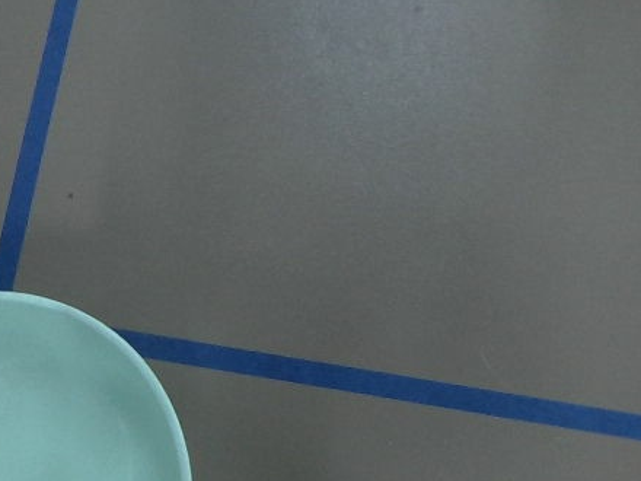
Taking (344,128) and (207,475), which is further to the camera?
(344,128)

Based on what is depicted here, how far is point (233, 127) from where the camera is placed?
29.3cm

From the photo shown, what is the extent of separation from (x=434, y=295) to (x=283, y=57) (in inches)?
4.83

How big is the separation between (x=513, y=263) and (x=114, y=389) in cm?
17.1

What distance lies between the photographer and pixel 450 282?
0.289 meters

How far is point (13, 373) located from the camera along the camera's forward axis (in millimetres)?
258

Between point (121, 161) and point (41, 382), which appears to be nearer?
point (41, 382)

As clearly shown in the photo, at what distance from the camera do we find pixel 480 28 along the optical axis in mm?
305

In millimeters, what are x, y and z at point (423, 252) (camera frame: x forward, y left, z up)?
(290, -43, -5)

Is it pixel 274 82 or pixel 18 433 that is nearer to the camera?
pixel 18 433

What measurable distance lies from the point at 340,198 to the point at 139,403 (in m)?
0.118

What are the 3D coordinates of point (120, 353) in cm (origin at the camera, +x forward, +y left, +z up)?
(22.7, 6.9, -3.9)

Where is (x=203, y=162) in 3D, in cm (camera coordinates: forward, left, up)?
(29.0, 5.1, 3.4)

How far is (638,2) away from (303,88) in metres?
0.156

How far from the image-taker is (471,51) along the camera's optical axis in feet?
0.996

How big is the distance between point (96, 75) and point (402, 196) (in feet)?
0.473

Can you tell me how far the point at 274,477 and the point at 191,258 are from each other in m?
0.096

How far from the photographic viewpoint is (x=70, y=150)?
287 mm

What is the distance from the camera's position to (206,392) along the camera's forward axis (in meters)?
0.276

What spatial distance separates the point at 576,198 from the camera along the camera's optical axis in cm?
29.7

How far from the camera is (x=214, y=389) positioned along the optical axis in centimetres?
27.7
